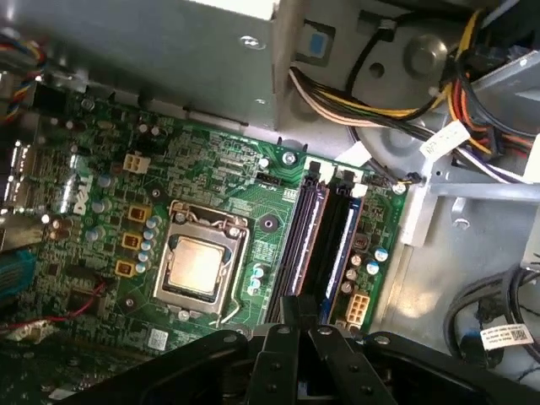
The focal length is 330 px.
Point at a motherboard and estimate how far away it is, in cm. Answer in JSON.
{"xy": [182, 225], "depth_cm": 21.0}
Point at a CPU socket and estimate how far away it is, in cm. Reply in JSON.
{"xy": [207, 238], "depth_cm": 21.0}
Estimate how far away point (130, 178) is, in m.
0.213
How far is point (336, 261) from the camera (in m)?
0.191
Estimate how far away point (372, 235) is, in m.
0.213
